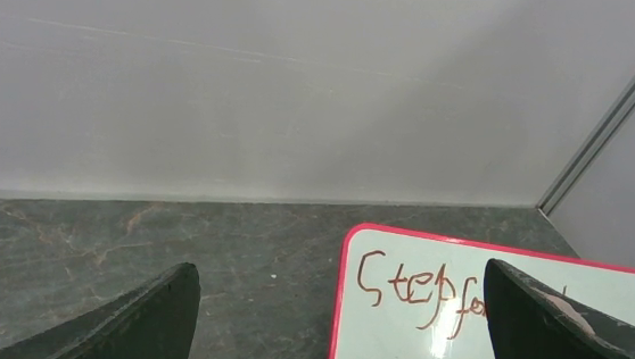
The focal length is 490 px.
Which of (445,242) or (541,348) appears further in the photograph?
(445,242)

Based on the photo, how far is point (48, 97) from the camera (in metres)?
0.621

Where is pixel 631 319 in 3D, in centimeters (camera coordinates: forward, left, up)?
(54.9, -37.2, -16.6)

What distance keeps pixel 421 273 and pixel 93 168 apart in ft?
1.577

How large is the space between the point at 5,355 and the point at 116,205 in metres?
0.663

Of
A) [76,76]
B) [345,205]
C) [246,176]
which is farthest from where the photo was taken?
[345,205]

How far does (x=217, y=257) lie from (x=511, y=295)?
0.599 metres

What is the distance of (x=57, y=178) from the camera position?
0.693 m

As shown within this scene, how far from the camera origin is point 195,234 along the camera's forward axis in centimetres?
70.4

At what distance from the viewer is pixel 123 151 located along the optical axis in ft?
2.286

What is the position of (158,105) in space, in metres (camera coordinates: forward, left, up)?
(0.667, 0.208, 0.097)

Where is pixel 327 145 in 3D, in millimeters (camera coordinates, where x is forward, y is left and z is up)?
(791, -17, 52)

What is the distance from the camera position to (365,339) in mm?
450

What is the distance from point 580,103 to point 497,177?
0.661ft

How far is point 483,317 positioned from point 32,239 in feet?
1.787

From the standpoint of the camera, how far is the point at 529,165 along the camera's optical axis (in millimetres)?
969

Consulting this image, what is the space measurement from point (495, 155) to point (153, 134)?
605 mm

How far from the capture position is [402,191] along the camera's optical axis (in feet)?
2.974

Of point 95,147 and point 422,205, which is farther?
point 422,205

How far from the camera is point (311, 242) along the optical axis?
2.478 feet

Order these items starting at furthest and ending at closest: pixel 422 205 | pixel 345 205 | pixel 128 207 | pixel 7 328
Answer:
pixel 422 205
pixel 345 205
pixel 128 207
pixel 7 328

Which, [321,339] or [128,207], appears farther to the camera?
[128,207]

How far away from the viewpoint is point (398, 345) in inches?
18.07
